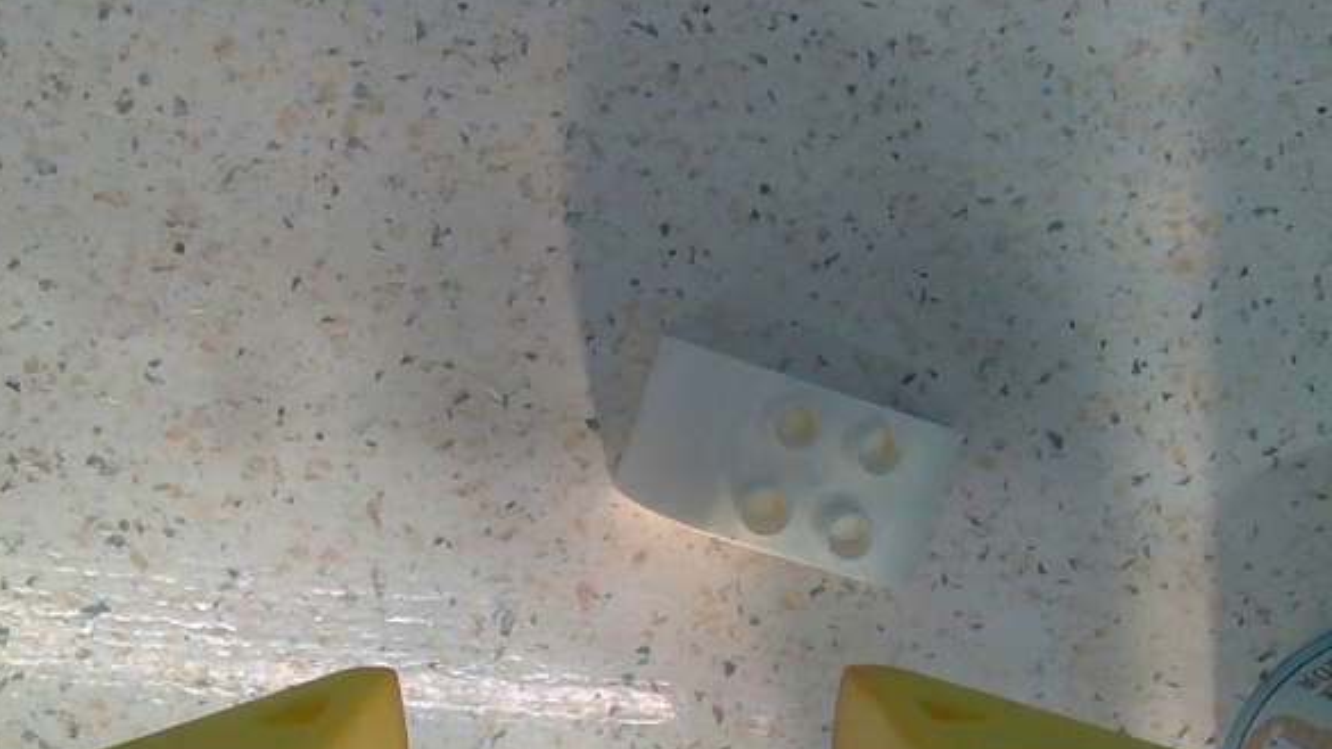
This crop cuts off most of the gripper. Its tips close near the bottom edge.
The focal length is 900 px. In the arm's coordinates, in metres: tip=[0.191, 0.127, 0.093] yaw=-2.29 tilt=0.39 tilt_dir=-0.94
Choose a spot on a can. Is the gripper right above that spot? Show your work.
Can: at (1278, 738)
Where the gripper would land: (579, 525)
Error right in the picture ≈ 0.146 m
Error up in the picture ≈ -0.048 m
Picture right, in the arm's axes = (cos(yaw), sin(yaw)) = (cos(-2.29), sin(-2.29)) = (-0.659, -0.752)
Picture up, in the arm's axes = (-sin(yaw), cos(yaw)) = (0.752, -0.659)
Move = error right · picture right + error up · picture up = 0.146 · (-0.659, -0.752) + (-0.048) · (0.752, -0.659) = (-0.132, -0.078) m
Target = tip + move = (0.191, 0.127) + (-0.132, -0.078) = (0.059, 0.049) m
Length of the move = √((-0.132)² + (-0.078)²) = 0.153 m
Lined up (within 0.02 m)? 0.153 ≥ 0.02, so no
